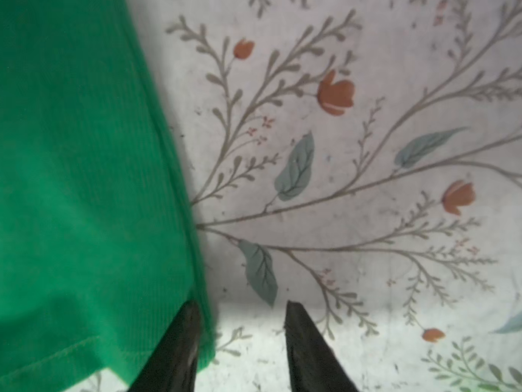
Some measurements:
**Question:** Distance and direction, both horizontal and vertical, from the gripper's aim to the green fabric at (42, 262) in centimeters? No need to be exact. Just the number. Use signs: + is right and up.
**Answer:** -7, +2

